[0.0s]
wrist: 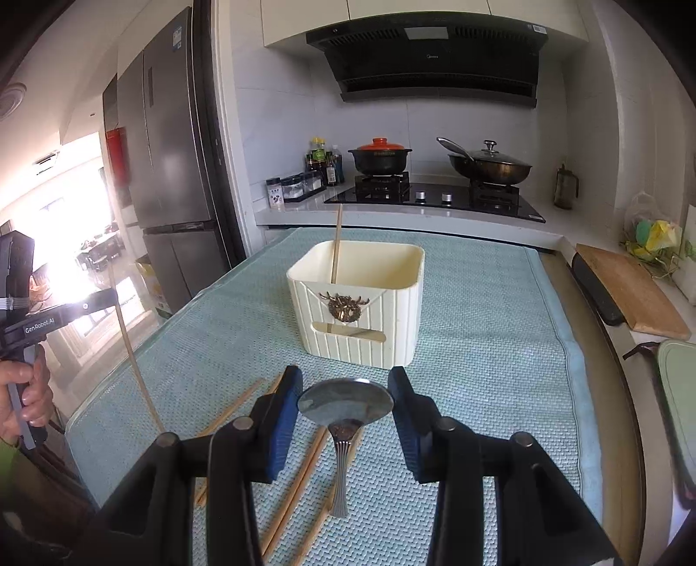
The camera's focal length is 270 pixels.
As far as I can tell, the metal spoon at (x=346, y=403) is 102 mm from the camera.
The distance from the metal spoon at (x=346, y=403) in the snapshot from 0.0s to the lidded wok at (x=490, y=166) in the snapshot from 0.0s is 884 mm.
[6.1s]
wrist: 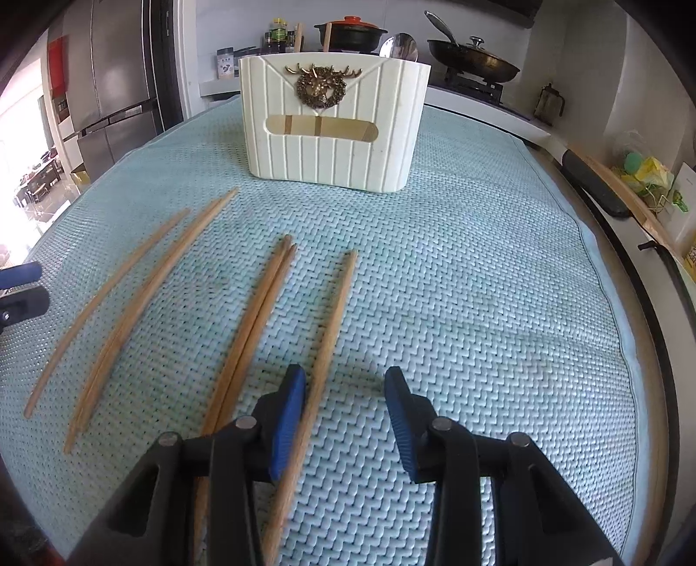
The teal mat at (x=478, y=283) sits 174 mm from the camera.
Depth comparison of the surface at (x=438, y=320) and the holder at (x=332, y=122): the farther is the holder at (x=332, y=122).
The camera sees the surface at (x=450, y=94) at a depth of 468 mm.
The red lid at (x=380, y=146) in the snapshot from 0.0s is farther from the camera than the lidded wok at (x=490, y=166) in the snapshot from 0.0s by 195 mm.
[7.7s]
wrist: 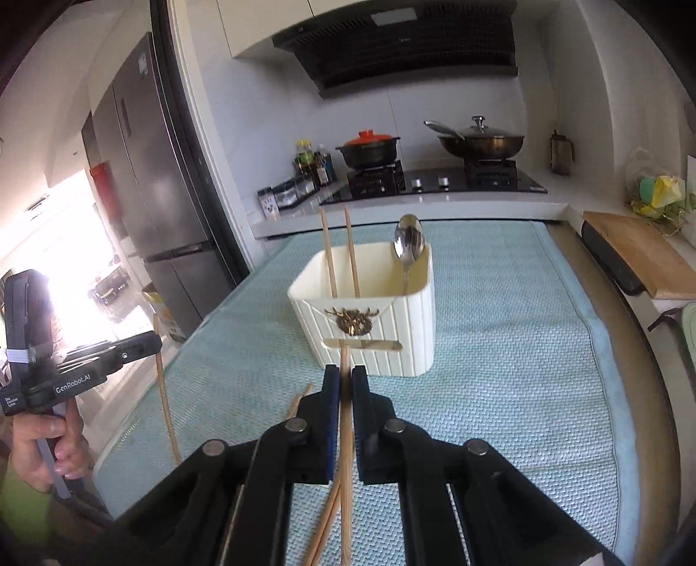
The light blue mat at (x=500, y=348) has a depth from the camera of 309 mm.
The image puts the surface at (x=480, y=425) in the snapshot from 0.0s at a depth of 254 mm.
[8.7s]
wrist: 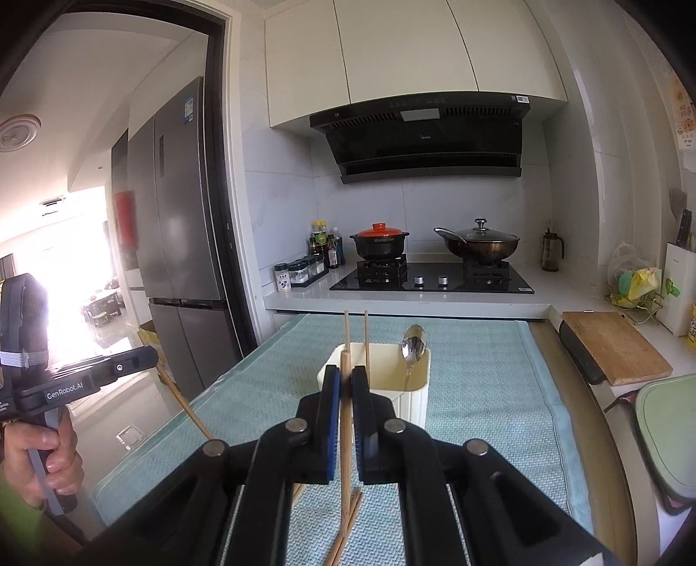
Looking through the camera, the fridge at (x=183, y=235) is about 1039 mm away.
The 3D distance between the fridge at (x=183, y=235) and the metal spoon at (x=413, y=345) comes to 1114 mm.
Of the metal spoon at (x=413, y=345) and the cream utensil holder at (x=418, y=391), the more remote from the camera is the metal spoon.
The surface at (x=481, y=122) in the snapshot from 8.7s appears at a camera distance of 819 mm.
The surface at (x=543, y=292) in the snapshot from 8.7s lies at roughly 735 mm from the camera.
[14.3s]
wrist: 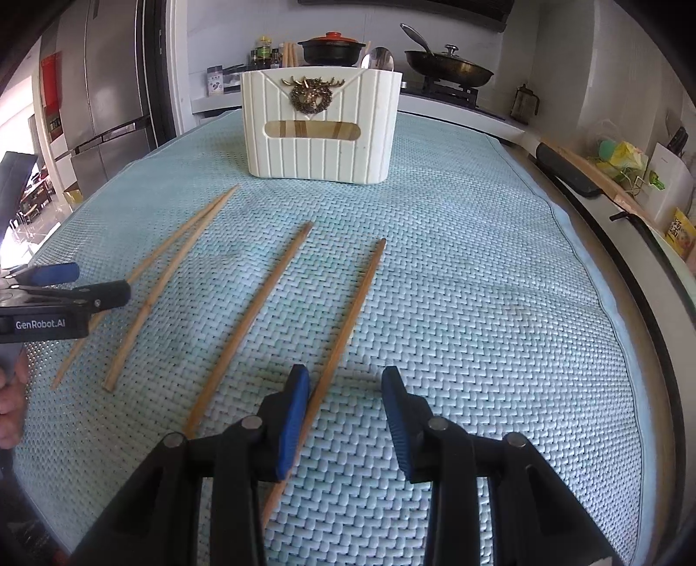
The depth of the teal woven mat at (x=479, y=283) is 180 mm.
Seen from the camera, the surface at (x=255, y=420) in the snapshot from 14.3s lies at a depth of 73 mm.
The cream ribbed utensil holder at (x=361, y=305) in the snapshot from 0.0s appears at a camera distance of 297 mm.
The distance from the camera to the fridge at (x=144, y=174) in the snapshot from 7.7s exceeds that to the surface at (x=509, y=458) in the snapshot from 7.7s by 675 mm.
